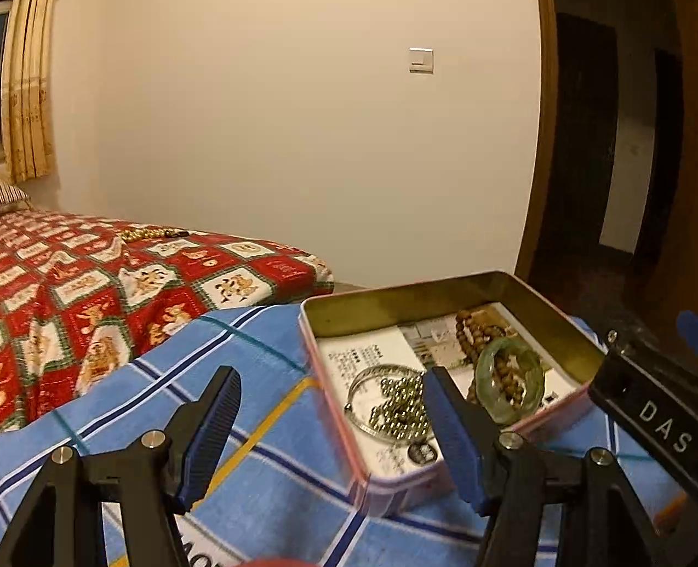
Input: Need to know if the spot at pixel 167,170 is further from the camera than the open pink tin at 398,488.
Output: Yes.
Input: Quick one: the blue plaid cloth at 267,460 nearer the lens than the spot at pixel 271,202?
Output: Yes.
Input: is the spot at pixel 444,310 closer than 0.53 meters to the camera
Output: Yes.
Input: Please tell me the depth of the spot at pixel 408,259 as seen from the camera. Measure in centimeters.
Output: 134.3
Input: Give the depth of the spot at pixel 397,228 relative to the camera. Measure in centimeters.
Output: 130.2
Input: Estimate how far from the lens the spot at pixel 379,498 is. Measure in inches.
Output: 5.2
